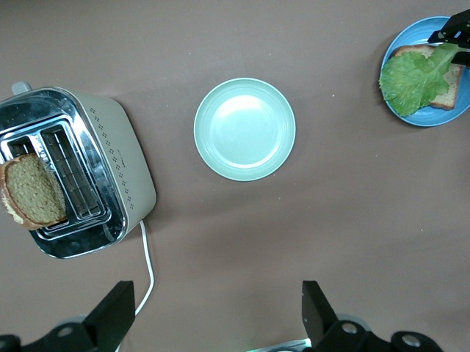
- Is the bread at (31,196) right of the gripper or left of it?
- Left for the bread at (31,196).
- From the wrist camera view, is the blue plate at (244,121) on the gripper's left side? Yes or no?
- no
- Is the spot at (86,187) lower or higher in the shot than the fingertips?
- The spot at (86,187) is higher in the shot.
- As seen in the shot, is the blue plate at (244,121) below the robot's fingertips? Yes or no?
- No.
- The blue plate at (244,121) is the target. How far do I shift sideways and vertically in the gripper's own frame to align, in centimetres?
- Move 2.3 centimetres right and 14.2 centimetres up.
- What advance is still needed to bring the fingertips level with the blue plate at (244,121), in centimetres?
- Approx. 42.1 centimetres.
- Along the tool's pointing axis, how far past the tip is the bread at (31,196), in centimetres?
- Roughly 23.6 centimetres ahead of the tips.
